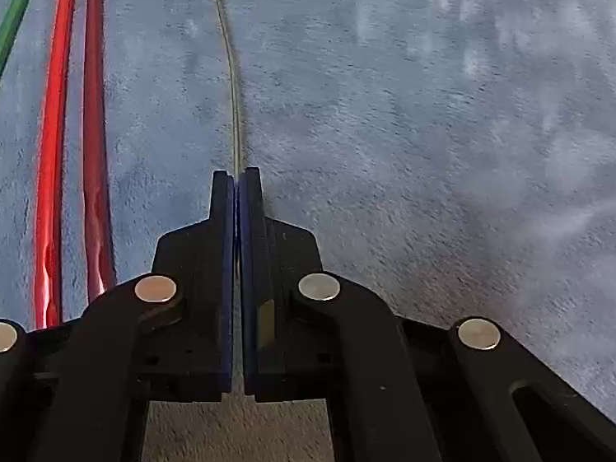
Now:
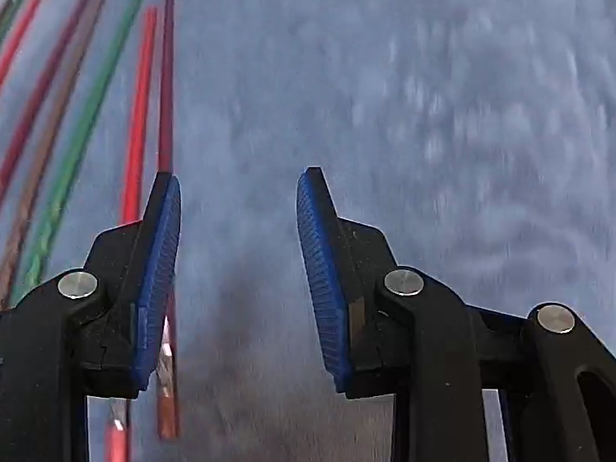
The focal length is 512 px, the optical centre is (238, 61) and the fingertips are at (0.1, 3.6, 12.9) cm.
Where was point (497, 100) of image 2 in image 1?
out of view
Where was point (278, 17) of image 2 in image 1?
out of view
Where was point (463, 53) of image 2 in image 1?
out of view
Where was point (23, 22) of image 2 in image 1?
out of view
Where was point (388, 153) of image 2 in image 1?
[413, 74]
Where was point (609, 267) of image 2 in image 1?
out of view
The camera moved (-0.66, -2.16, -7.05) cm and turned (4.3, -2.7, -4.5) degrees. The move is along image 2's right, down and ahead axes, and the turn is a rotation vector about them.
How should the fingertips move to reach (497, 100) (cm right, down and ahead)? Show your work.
Same point in image 1: out of view, so can't triangulate
Depth by eye ≈ 22.5 cm
Right of the camera ≈ 12.5 cm
Down from the camera ≈ 1.9 cm
From the fingertips = (right, down, depth) - fingertips = (12.5, 1.9, 22.5) - (0.1, 3.6, 12.9) = (12.4, -1.7, 9.6) cm
Between the fingers? no
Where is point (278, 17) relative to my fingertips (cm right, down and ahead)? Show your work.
Same point in image 1: out of view, so can't triangulate
Depth by eye ≈ 27.5 cm
Right of the camera = (x - centre x) * depth / focal length = (278 - 238) * 27.5 / 512 = 2.1 cm
Down from the camera = (y - centre y) * depth / focal length = (17 - 61) * 27.5 / 512 = -2.4 cm
From the fingertips = (right, down, depth) - fingertips = (2.1, -2.4, 27.5) - (0.1, 3.6, 12.9) = (2.0, -6.0, 14.6) cm
Between the fingers? no
